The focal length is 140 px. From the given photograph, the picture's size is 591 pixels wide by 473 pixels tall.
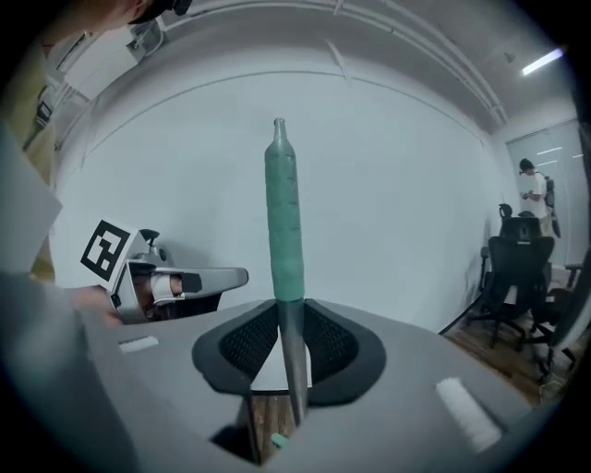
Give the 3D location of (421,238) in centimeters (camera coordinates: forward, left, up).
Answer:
(67.1, -78.4, -2.7)

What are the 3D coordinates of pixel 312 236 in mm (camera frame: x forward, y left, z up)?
(643, -92, -7)

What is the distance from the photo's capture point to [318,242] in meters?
0.64

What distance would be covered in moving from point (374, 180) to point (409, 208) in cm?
27.8

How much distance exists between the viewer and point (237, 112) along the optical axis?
0.58 metres

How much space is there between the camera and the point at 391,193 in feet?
2.16

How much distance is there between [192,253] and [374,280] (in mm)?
941

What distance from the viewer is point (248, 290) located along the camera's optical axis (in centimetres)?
62.8

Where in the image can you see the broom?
[282, 212]

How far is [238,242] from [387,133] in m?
1.08

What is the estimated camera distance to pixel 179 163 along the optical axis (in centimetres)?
56.5

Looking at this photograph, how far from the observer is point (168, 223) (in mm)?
571

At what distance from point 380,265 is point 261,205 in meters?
0.68

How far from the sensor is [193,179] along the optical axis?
1.913 feet

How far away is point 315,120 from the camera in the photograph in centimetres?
64.7
